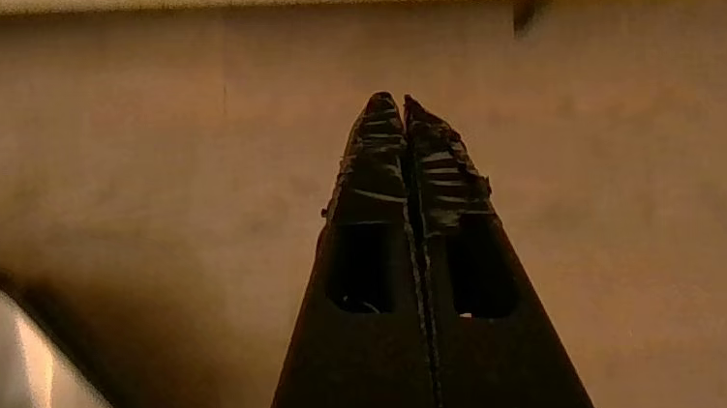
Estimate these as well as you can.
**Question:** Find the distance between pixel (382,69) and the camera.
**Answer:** 0.720 m.

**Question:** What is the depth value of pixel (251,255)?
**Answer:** 0.683 m.

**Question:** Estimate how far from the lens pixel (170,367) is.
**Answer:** 0.664 m.

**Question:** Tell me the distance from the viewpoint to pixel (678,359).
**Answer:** 0.678 m.

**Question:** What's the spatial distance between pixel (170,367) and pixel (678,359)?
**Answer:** 0.534 m.

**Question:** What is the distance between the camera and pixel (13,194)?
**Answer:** 0.678 m.

